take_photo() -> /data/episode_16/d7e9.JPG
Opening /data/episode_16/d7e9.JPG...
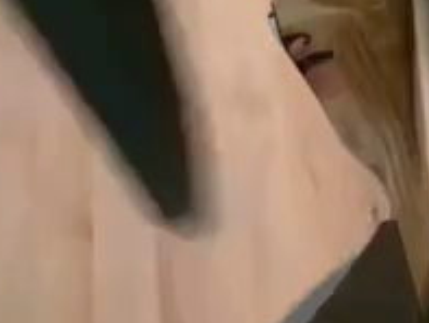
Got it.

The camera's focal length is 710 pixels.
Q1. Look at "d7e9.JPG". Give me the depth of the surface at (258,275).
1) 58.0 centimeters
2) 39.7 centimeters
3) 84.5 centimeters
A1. 2) 39.7 centimeters

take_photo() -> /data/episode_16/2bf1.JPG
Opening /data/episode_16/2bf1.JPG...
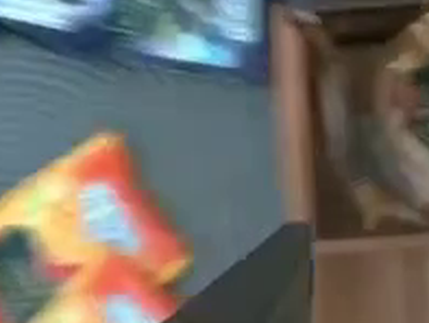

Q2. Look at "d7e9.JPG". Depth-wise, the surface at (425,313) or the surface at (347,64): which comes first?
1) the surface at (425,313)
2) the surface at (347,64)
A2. 1) the surface at (425,313)

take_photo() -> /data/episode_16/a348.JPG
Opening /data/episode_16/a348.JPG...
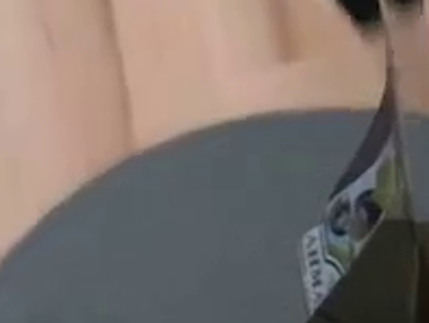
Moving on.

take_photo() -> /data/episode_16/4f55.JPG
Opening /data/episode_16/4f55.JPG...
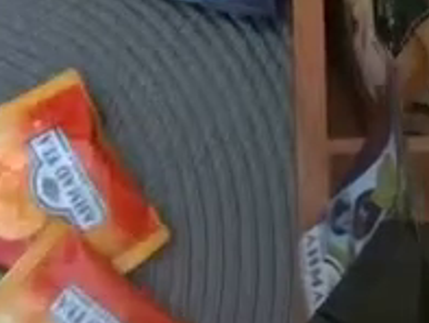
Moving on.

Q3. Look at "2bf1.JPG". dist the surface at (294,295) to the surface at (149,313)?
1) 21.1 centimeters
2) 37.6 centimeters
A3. 1) 21.1 centimeters

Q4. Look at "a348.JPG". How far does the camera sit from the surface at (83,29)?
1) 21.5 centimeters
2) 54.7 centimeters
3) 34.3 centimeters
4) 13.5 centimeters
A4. 3) 34.3 centimeters

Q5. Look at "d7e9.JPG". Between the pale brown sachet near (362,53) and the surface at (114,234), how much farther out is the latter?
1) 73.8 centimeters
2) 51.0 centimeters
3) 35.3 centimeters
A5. 3) 35.3 centimeters

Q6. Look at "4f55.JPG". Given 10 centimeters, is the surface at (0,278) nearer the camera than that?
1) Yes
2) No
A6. 2) No

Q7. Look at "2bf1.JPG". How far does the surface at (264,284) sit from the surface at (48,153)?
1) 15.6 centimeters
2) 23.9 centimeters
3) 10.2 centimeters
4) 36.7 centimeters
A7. 2) 23.9 centimeters

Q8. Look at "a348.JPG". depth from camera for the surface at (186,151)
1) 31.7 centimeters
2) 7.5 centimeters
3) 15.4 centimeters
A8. 1) 31.7 centimeters

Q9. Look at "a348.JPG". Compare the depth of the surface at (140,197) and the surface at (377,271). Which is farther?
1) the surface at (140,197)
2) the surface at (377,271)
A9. 1) the surface at (140,197)

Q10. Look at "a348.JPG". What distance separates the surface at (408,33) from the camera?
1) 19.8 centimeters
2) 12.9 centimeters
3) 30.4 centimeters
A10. 3) 30.4 centimeters

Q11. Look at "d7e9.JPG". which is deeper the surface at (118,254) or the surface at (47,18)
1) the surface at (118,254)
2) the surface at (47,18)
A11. 1) the surface at (118,254)

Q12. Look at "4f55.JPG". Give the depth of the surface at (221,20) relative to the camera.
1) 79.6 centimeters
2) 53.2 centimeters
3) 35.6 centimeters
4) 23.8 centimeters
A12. 4) 23.8 centimeters

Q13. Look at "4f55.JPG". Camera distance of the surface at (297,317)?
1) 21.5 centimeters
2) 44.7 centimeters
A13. 1) 21.5 centimeters

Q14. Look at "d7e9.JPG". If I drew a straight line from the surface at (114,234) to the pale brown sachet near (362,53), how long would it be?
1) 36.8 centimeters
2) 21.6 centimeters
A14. 1) 36.8 centimeters

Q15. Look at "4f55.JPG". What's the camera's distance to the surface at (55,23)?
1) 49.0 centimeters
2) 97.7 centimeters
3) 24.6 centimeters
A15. 3) 24.6 centimeters

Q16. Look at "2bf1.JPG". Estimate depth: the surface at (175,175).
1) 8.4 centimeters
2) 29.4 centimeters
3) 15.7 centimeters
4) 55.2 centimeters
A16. 2) 29.4 centimeters

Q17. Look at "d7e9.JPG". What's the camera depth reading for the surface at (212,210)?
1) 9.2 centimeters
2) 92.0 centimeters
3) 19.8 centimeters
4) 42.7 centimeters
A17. 4) 42.7 centimeters

